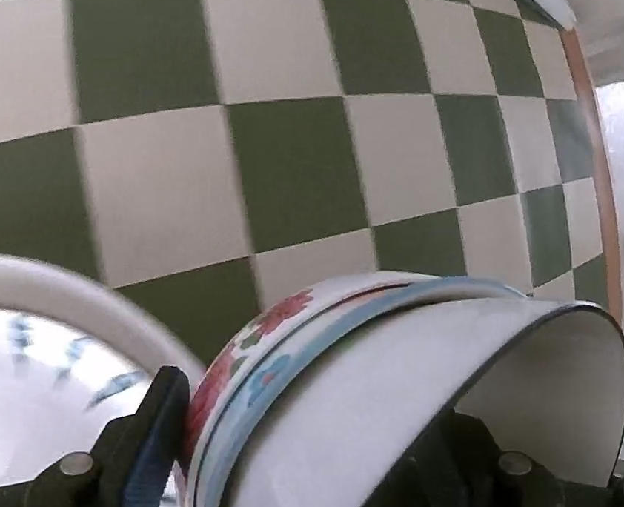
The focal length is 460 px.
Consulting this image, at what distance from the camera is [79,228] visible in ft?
0.619

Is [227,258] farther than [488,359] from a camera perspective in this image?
Yes

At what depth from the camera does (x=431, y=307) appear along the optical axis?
0.088 meters

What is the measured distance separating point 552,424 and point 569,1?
0.545 m

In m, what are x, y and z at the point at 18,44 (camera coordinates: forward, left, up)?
(0.170, 0.141, 0.102)

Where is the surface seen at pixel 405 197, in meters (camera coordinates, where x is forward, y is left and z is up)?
(0.277, -0.058, 0.034)

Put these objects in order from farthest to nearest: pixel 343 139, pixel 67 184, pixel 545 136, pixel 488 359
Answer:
pixel 545 136 > pixel 343 139 > pixel 67 184 > pixel 488 359

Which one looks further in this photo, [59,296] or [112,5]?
[112,5]

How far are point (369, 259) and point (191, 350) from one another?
4.45 inches

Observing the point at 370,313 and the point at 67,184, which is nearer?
the point at 370,313

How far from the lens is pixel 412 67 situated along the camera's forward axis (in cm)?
28.3

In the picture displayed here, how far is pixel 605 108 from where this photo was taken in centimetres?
49.5

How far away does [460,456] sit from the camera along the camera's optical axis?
7.6cm

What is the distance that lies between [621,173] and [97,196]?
0.613 meters

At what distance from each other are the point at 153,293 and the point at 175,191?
0.050 meters

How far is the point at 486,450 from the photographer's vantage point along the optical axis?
7.7 centimetres

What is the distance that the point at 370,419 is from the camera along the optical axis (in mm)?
65

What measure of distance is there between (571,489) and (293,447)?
0.052 m

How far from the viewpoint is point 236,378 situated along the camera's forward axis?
0.306ft

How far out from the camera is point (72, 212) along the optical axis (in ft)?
0.613

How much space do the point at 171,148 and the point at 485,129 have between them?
230 mm

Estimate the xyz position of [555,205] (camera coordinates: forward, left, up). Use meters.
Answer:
(0.360, -0.215, 0.042)

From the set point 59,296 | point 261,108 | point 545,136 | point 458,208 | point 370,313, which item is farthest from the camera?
point 545,136
